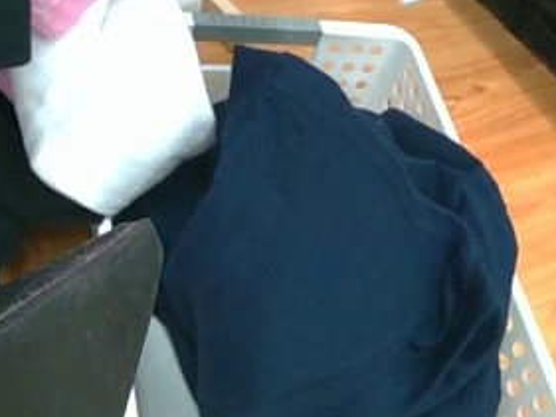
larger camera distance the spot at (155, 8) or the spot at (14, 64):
the spot at (155, 8)
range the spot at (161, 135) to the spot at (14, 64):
11.8 cm
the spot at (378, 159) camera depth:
33.3 cm
